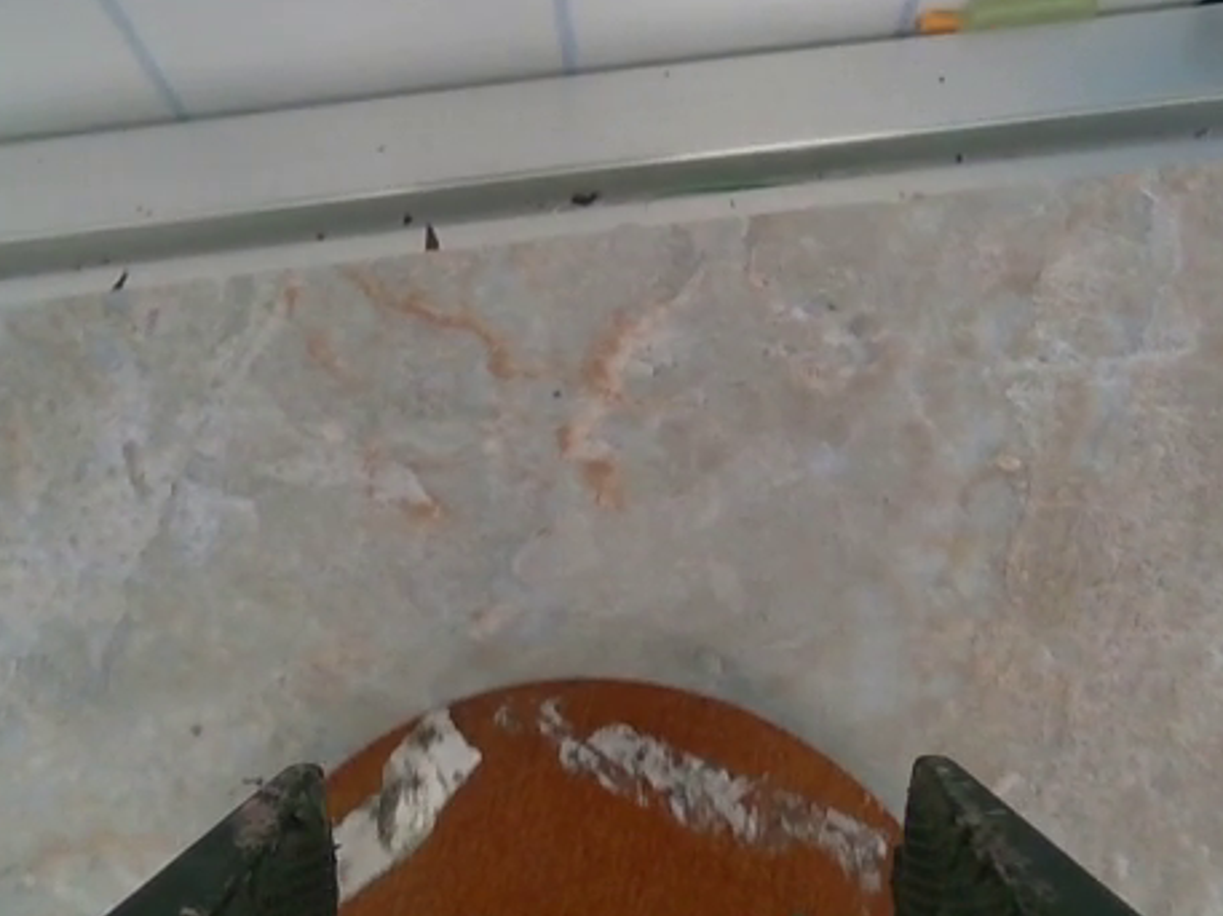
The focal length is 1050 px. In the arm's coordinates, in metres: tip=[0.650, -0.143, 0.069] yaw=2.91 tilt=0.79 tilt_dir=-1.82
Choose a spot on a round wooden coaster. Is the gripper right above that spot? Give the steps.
Round wooden coaster: pixel (619, 893)
Spot straight below the gripper: (611, 810)
Error right in the picture ~ 0.000 m
Error up in the picture ~ -0.010 m
Picture right, in the arm's axes = (cos(yaw), sin(yaw)) = (cos(2.91), sin(2.91)) = (-0.973, 0.230)
Picture up, in the arm's axes = (-sin(yaw), cos(yaw)) = (-0.230, -0.973)
Move = error right * picture right + error up * picture up = 0.000 * (-0.973, 0.230) + (-0.010) * (-0.230, -0.973) = (0.002, 0.010) m
Target = tip + move = (0.650, -0.143) + (0.002, 0.010) = (0.652, -0.133) m
Distance to move = sqrt(0.002**2 + 0.010**2) = 0.010 m
Lined up (within 0.02 m)? 0.010 < 0.02, so yes
